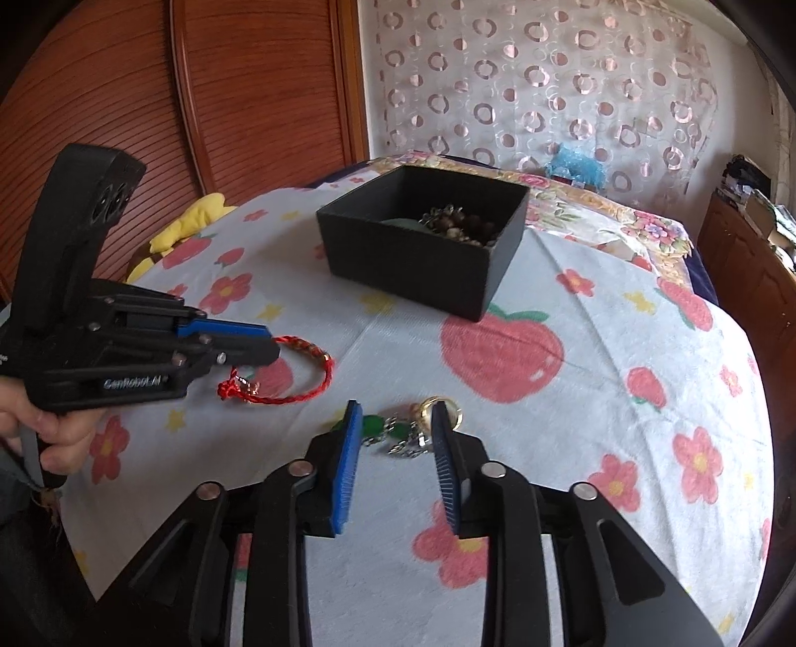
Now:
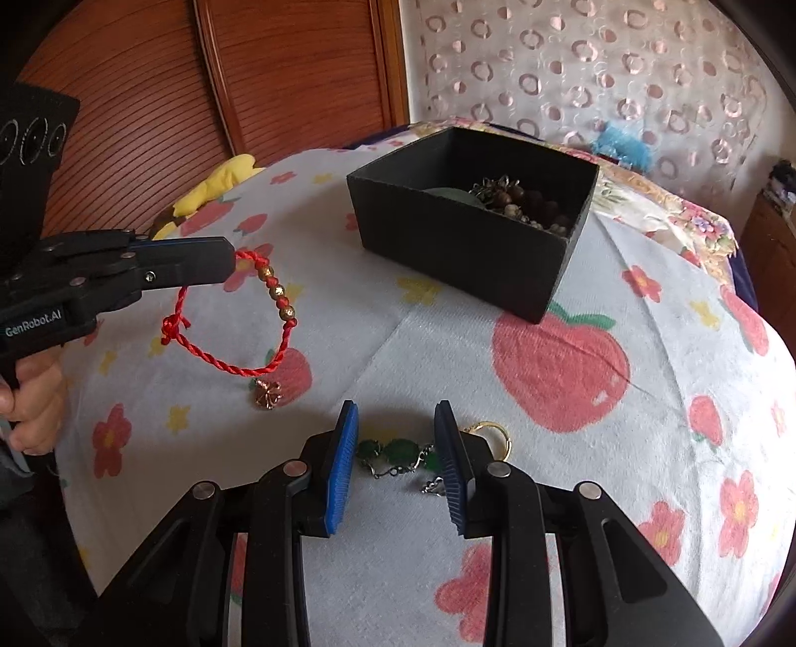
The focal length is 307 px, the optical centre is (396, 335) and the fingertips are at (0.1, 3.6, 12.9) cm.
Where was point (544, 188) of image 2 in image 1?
[481, 212]
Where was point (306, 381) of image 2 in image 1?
[287, 380]
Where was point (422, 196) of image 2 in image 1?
[380, 226]
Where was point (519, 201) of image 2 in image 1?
[461, 225]
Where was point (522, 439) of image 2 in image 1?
[471, 409]
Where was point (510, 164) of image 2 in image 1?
[454, 194]
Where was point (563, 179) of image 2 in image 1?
[498, 202]
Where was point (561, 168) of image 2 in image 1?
[496, 194]
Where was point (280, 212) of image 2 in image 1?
[255, 245]
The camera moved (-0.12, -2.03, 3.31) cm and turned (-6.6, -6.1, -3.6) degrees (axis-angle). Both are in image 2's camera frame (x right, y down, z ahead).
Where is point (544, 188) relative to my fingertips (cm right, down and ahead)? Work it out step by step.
In image 1: (481, 212)
Lens distortion: too large to triangulate
Depth by eye: about 19.4 cm
Right of the camera: about 11.2 cm
Down from the camera: about -11.2 cm
From the fingertips = (right, down, depth) - fingertips = (11.2, -11.2, 19.4) - (0.1, 3.6, 12.9) = (11.1, -14.8, 6.5) cm
Between the fingers? no
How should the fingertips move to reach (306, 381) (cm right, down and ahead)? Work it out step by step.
In image 1: (287, 380)
Lens distortion: small
Without the rotation = (287, 380) rotated by (6.6, 6.1, 3.6) degrees = (322, 338)
Parallax in y = 338 - 381 = -43 px
Pixels from centre = 338 - 335 = 3 px
Depth = (focal length * move down - pixels from centre * move ahead) / parallax = (307 * (-2.03) - 3 * 3.31) / (-43) = (-623.21 - 9.93) / (-43) = -633.14 / (-43) = 14.7 cm
Right of the camera: about -4.5 cm
Down from the camera: about 2.3 cm
From the fingertips = (right, down, depth) - fingertips = (-4.5, 2.3, 14.7) - (0.1, 3.6, 12.9) = (-4.6, -1.3, 1.8) cm
Between the fingers? no
